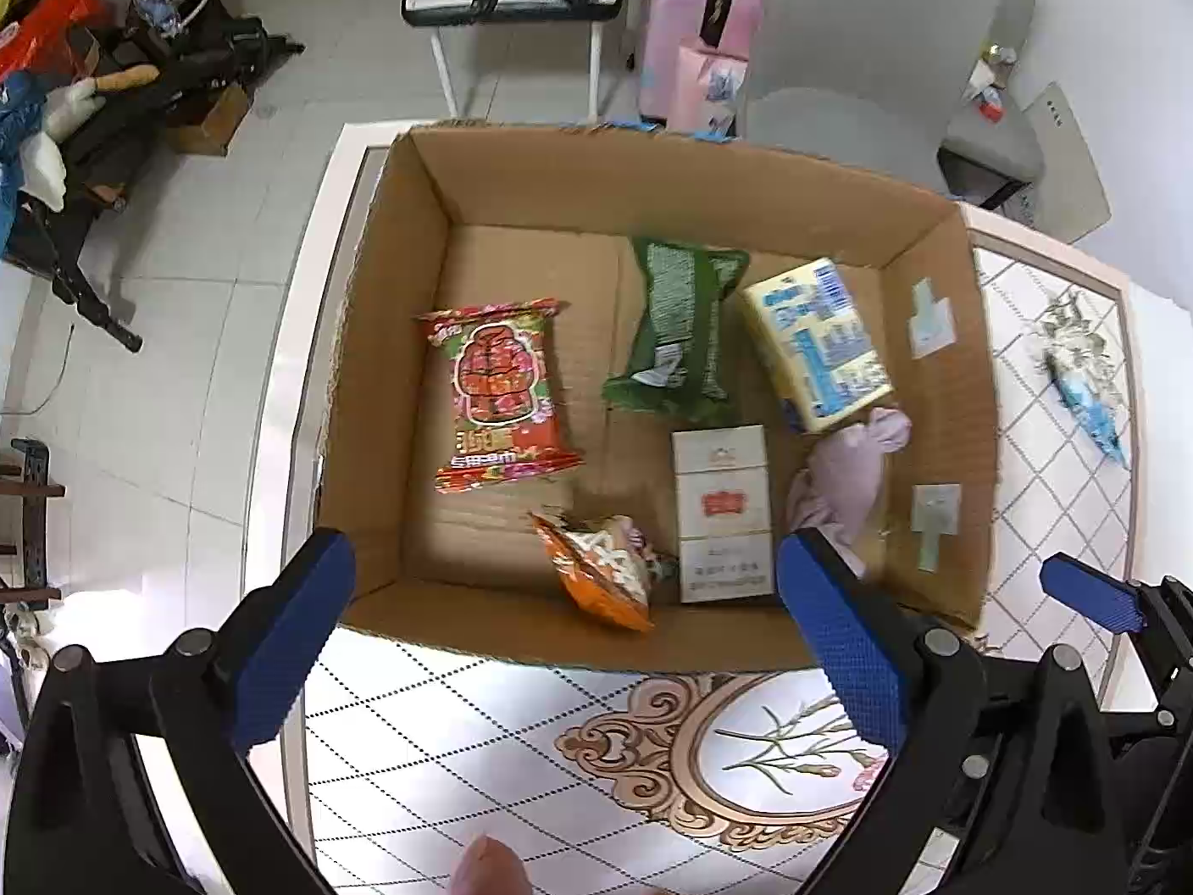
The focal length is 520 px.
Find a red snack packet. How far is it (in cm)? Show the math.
Pixel: (501, 397)
Edges: (488, 307), (509, 481)
Apparent span = √((509 - 488)² + (481 - 307)²) = 175 px
Real span ≈ 10.4 cm
Depth = focal length · real span / apparent span = 520 · 10.4 / 175 = 30.9 cm
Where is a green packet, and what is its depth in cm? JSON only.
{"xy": [679, 329], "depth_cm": 28.8}
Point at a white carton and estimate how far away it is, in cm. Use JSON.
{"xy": [721, 515], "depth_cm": 29.4}
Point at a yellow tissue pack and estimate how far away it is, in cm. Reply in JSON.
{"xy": [818, 346], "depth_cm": 27.6}
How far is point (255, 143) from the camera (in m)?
1.253
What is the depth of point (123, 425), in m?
1.087
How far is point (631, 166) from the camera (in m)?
0.270
